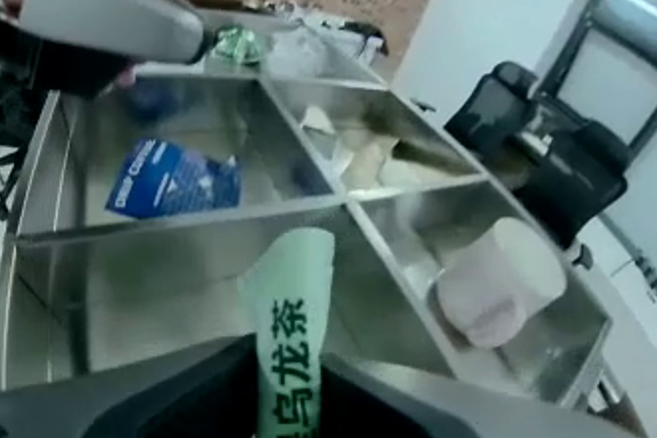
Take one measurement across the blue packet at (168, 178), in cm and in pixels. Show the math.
Physical size ≈ 12.3 cm
Edge pixels: (116, 178), (239, 178)
Size in pixels = 239 - 116 = 123 px
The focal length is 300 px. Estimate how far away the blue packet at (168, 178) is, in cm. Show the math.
Depth = focal length · physical size / size in pixels = 300 · 12.3 / 123 = 30.0 cm
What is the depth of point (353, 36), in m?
2.192
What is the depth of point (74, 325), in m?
0.179
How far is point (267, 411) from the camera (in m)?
0.089
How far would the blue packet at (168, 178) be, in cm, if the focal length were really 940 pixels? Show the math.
Depth = focal length · physical size / size in pixels = 940 · 12.3 / 123 = 94.0 cm
